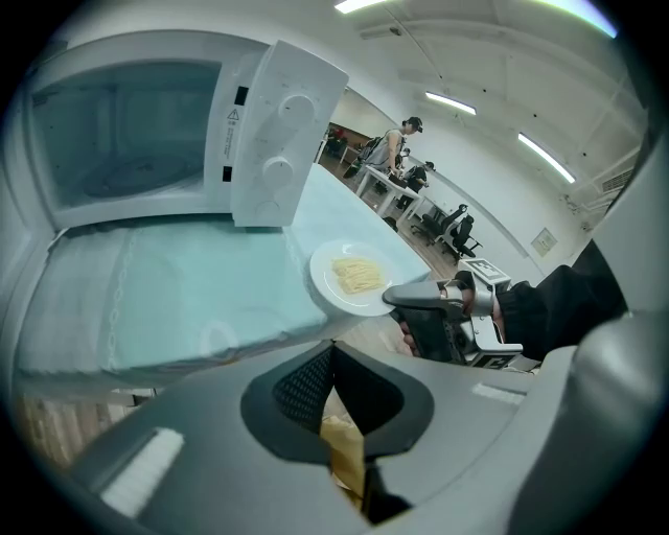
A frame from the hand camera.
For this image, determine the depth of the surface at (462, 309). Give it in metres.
0.163 metres

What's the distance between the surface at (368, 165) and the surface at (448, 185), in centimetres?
294.5 centimetres

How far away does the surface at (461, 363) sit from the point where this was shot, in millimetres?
147 millimetres

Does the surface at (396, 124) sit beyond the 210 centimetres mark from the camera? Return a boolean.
true

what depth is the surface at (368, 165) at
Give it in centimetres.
198.9 centimetres

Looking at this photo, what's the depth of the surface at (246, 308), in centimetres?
15.9 centimetres

